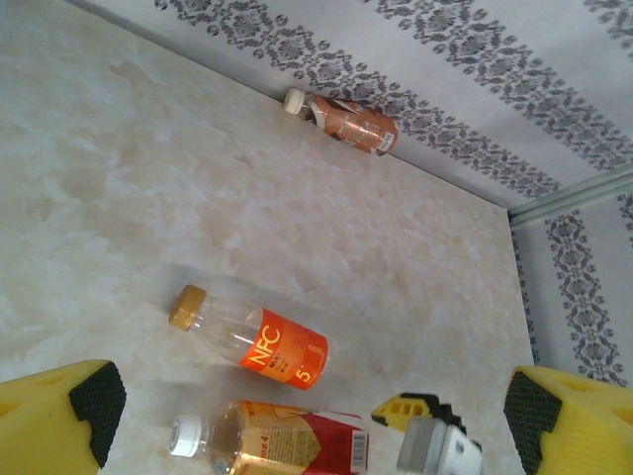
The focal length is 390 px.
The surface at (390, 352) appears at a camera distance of 51.1 cm.
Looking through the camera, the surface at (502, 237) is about 77.2 cm away.
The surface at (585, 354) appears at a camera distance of 70.2 cm.
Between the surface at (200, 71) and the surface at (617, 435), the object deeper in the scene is the surface at (200, 71).
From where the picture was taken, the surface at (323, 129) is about 54.5 cm away.
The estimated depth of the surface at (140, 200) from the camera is 38.7 cm.
